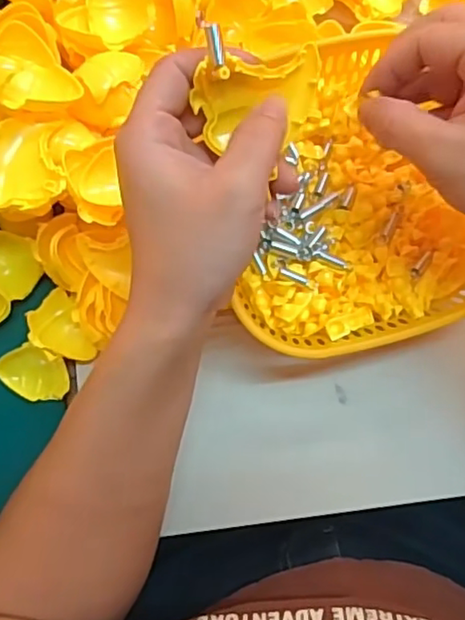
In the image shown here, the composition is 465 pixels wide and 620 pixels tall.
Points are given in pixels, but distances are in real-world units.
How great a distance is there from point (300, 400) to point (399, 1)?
0.26 meters

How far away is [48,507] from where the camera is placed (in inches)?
12.30

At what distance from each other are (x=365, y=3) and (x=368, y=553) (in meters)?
0.36

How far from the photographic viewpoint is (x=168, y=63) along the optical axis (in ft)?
0.86

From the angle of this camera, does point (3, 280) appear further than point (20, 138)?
Yes

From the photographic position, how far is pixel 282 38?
1.215ft

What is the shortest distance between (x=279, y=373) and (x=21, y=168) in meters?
0.20

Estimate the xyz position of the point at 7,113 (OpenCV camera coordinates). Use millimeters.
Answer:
(-123, -109, 337)

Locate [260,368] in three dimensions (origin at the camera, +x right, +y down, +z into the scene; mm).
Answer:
(18, 38, 388)

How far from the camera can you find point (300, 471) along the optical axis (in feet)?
1.29

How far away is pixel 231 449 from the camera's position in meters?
0.39

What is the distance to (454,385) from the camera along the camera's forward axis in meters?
0.39

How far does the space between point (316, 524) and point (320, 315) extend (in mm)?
158

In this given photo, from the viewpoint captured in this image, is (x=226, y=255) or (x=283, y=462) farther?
(x=283, y=462)

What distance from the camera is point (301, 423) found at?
1.285ft

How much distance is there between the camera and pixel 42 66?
0.34m

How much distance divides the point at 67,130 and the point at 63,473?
7.53 inches

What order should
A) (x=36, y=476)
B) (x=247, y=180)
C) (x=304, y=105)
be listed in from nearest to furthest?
(x=247, y=180) → (x=304, y=105) → (x=36, y=476)

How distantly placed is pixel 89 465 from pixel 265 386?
132mm

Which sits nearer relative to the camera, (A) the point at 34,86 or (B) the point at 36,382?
(A) the point at 34,86

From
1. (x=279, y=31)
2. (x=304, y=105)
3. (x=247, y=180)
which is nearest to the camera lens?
(x=247, y=180)

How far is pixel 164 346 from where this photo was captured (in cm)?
26.7

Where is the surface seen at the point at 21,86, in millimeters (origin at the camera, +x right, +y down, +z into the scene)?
(-116, -124, 337)
